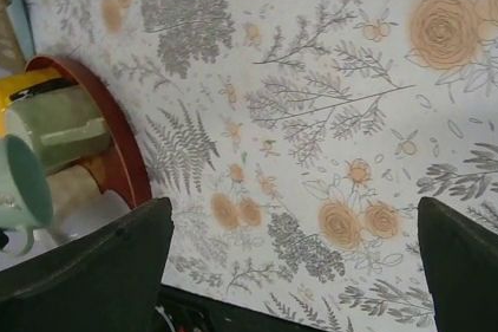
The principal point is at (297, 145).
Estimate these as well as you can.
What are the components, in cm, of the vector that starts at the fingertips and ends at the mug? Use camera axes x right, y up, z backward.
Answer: (-25.6, -2.0, -24.9)
